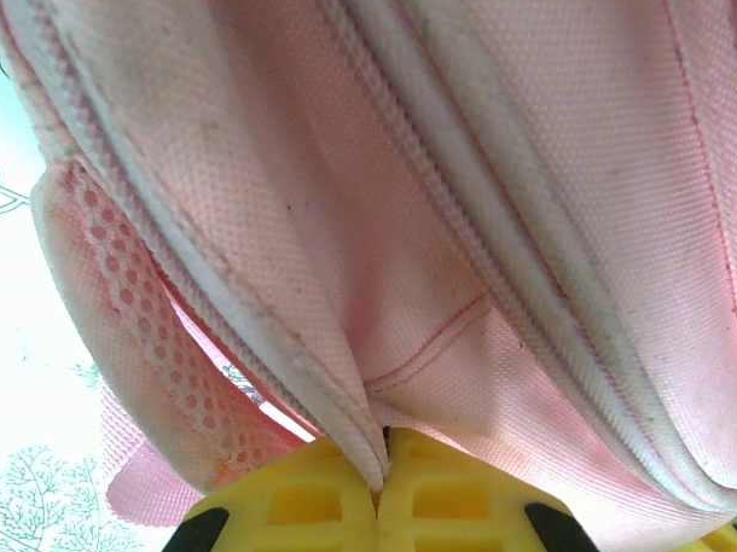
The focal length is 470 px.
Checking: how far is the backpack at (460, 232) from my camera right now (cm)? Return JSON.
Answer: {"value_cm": 6.7}
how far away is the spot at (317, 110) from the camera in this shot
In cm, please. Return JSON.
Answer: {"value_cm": 7.2}
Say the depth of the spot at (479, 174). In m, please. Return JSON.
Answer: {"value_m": 0.063}
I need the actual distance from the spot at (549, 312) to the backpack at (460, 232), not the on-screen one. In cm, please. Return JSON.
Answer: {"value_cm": 1.9}
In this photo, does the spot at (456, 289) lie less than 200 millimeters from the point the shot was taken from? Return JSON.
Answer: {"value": true}
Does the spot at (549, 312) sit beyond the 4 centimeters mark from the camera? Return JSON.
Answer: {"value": true}
